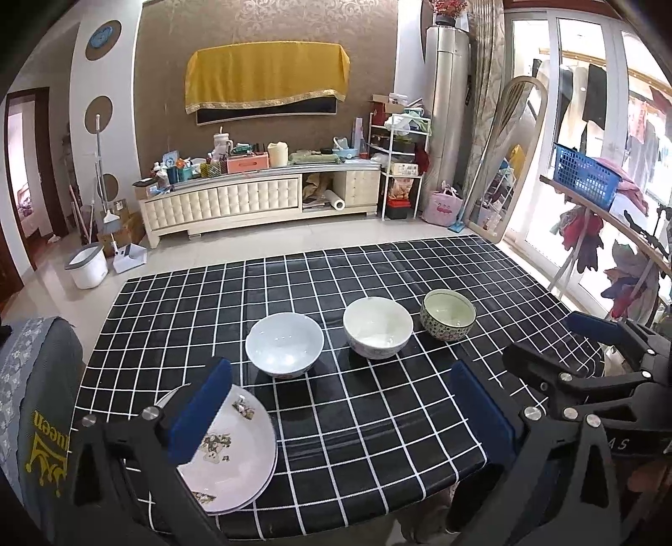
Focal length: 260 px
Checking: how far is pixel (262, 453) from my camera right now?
I'd estimate 230 mm.
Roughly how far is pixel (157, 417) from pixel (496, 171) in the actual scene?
Roughly 2564 mm in a straight line.
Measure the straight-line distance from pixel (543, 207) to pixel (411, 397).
Around 1833 mm, point to point.
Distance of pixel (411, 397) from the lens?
Approximately 325 mm.
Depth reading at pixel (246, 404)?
Somewhere near 269 mm.
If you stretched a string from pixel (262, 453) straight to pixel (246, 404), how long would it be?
It's about 64 mm.
